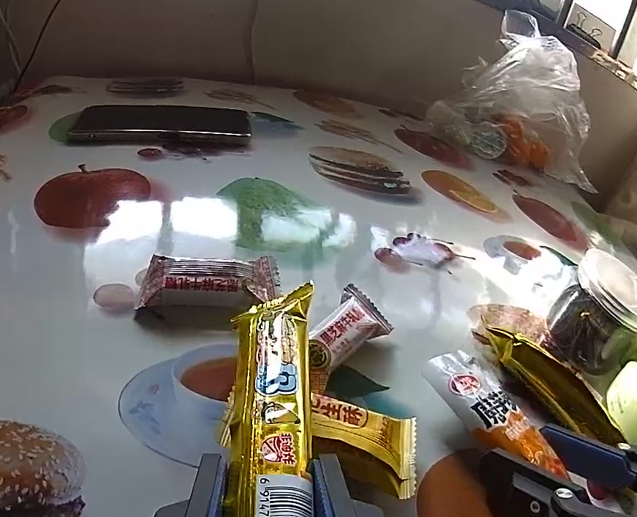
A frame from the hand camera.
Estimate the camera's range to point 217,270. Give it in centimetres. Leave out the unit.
22.0

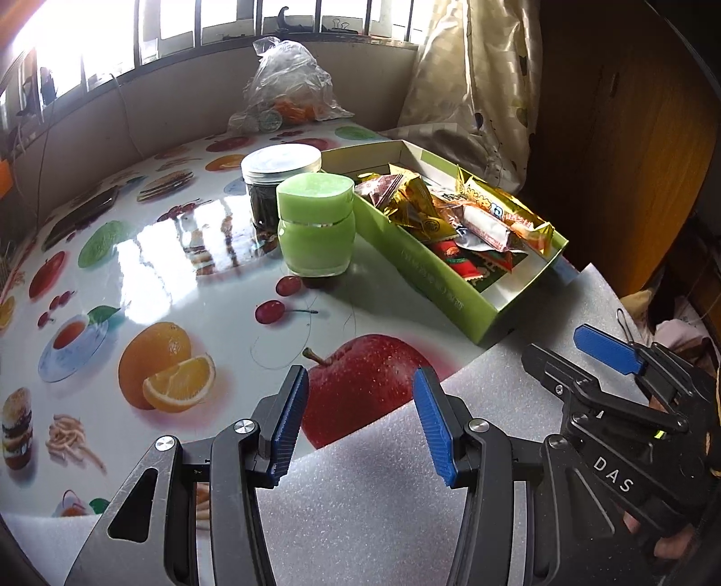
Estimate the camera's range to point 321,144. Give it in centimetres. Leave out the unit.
38.9

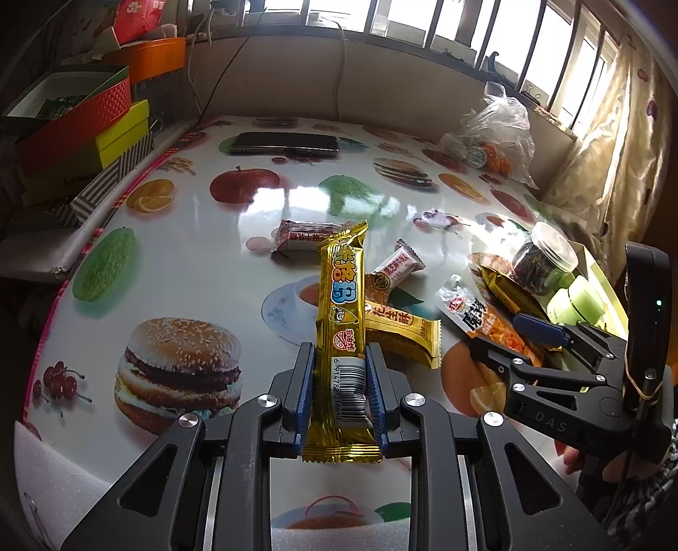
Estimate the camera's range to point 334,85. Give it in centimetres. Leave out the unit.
44.4

